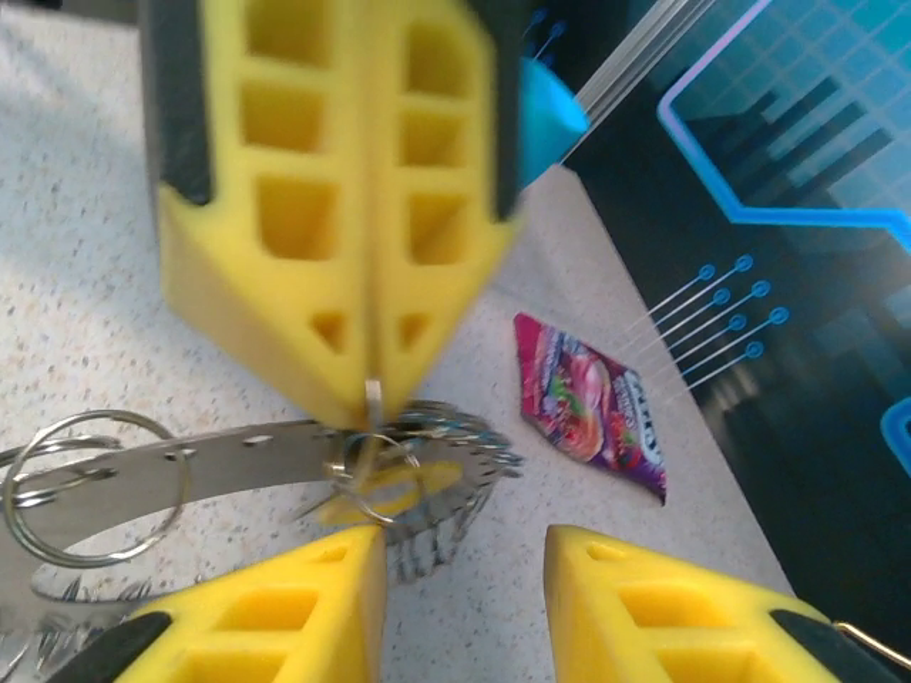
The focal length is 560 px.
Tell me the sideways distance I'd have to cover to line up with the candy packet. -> Something like 3.9 inches to the right.
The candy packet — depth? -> 17.8 inches.
